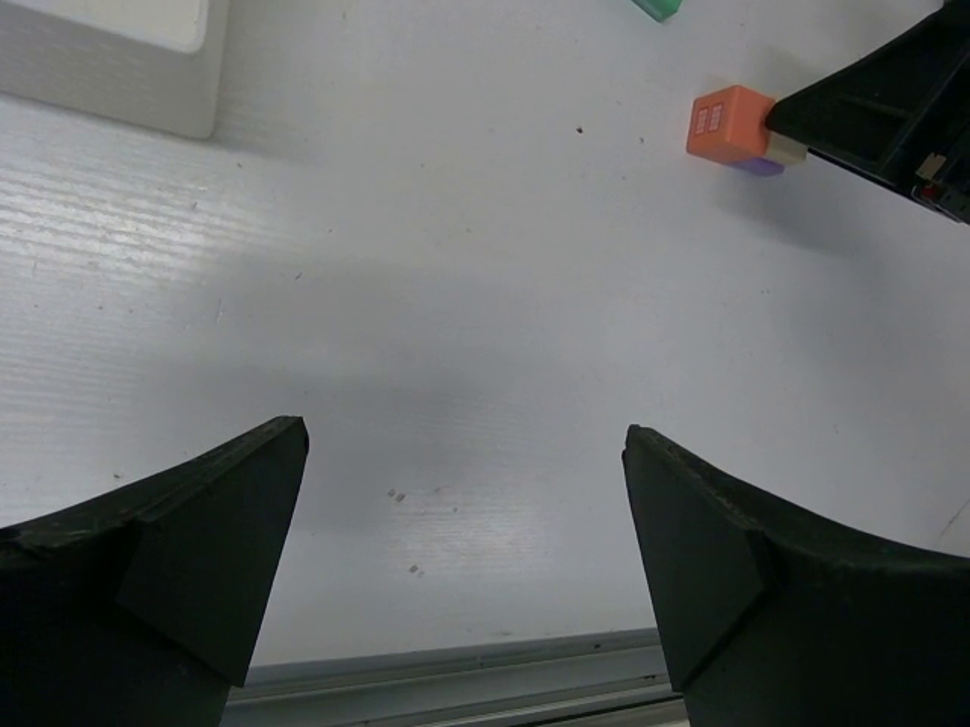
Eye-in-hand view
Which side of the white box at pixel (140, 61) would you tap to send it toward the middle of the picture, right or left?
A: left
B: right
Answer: A
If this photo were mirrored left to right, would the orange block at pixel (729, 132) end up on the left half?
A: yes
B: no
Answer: A
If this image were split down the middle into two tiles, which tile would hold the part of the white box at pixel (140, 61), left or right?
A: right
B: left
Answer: B
